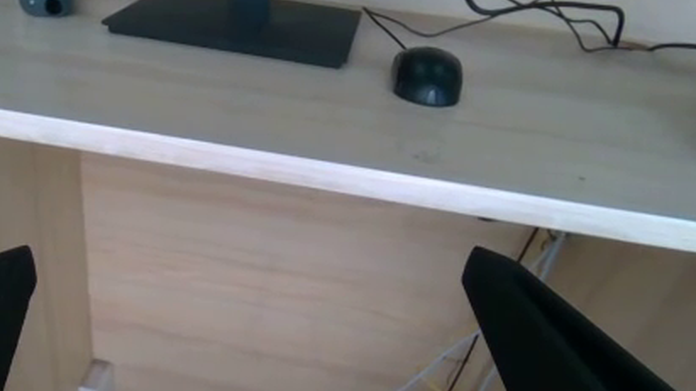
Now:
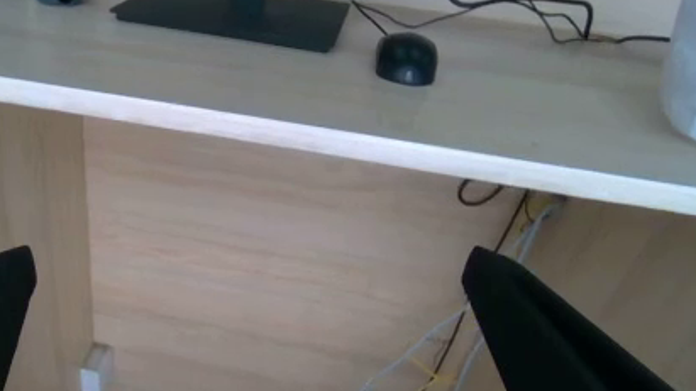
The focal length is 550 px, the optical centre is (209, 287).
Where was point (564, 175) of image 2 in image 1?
[615, 217]
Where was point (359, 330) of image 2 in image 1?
[369, 349]
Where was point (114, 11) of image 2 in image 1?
[106, 22]
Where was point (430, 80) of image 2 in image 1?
[455, 100]
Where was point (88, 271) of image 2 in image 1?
[86, 287]
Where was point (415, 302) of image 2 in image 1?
[428, 320]
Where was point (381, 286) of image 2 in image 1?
[393, 304]
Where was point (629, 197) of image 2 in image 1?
[690, 242]
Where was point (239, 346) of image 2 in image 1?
[244, 363]
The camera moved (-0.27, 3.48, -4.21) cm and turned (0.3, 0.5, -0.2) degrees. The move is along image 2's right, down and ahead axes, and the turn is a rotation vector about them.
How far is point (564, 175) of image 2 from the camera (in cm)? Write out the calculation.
In image 1: (615, 217)
Lens distortion: small
Without the rotation = (615, 217) rotated by (-0.3, -0.5, 0.2) degrees = (608, 222)
Shift in y = 222 - 175 = 47 px
Pixels from centre = 222 - 287 = -65 px
Depth = (focal length * move down - pixels from centre * move ahead) / shift = (550 * 3.48 - (-65) * (-4.21)) / 47 = (1914 - 273.65) / 47 = 1640.35 / 47 = 34.9 cm
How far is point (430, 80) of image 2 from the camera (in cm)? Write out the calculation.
In image 1: (455, 100)
Lens distortion: small
Without the rotation = (455, 100) rotated by (-0.3, -0.5, 0.2) degrees = (449, 105)
Shift in y = 105 - 80 = 25 px
Pixels from centre = 105 - 287 = -182 px
Depth = (focal length * move down - pixels from centre * move ahead) / shift = (550 * 3.48 - (-182) * (-4.21)) / 25 = (1914 - 766.22) / 25 = 1147.78 / 25 = 45.9 cm
